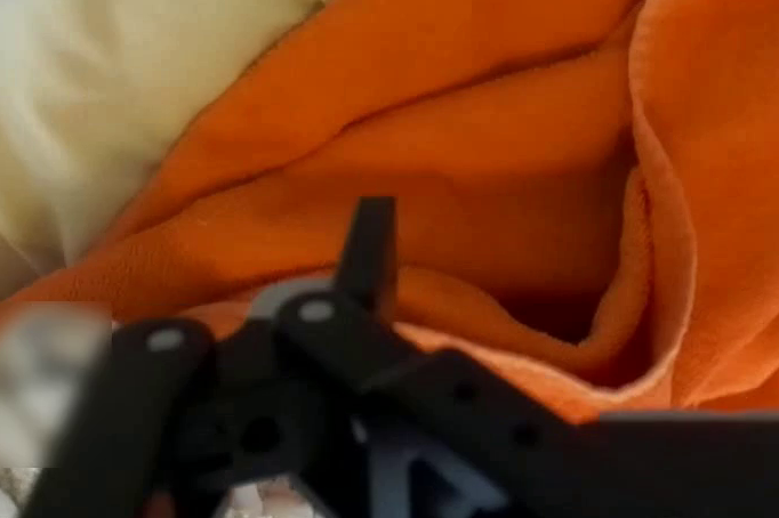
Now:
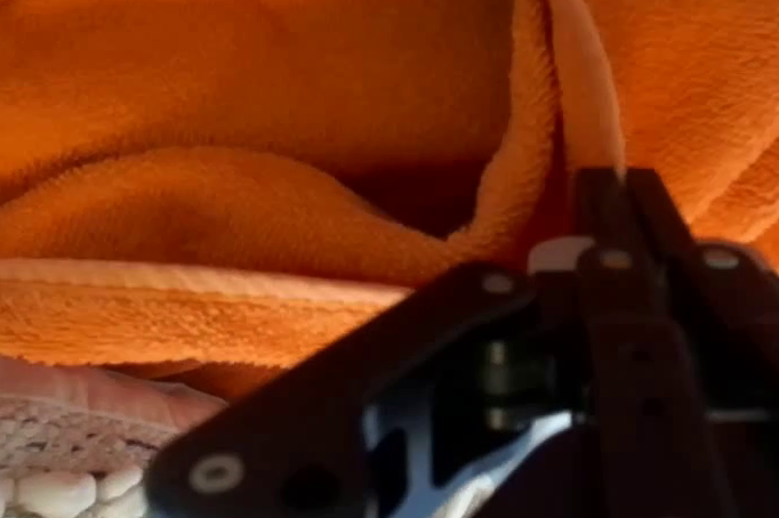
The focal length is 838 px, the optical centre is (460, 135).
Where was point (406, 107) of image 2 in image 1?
[544, 251]
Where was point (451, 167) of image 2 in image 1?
[573, 297]
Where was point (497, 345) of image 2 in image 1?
on the gripper
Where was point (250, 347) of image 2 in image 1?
hidden
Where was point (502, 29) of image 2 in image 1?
[611, 202]
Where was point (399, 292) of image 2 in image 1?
[555, 362]
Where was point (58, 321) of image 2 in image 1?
hidden
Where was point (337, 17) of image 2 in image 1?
[500, 188]
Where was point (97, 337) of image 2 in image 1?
hidden
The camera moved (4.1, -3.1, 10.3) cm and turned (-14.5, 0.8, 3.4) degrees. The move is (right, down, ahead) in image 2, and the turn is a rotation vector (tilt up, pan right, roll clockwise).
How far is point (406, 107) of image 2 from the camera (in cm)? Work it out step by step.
Same point in image 1: (544, 251)
Lens distortion: small
Without the rotation = (544, 251) rotated by (14.5, -0.8, -3.4) degrees = (532, 33)
Disparity in x = 532 - 406 = 126 px
Pixels from centre = 532 - 460 = 72 px
Depth = (focal length * move right - pixels from centre * move ahead) / disparity = (838 * 4.1 - 72 * 10.3) / 126 = (3435.8 - 741.6) / 126 = 2694.2 / 126 = 21.4 cm
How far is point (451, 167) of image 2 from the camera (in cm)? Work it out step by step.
Same point in image 1: (573, 297)
Lens distortion: small
Without the rotation = (573, 297) rotated by (14.5, -0.8, -3.4) degrees = (562, 76)
Disparity in x = 562 - 451 = 111 px
Pixels from centre = 562 - 460 = 102 px
Depth = (focal length * move right - pixels from centre * move ahead) / disparity = (838 * 4.1 - 102 * 10.3) / 111 = (3435.8 - 1050.6) / 111 = 2385.2 / 111 = 21.5 cm
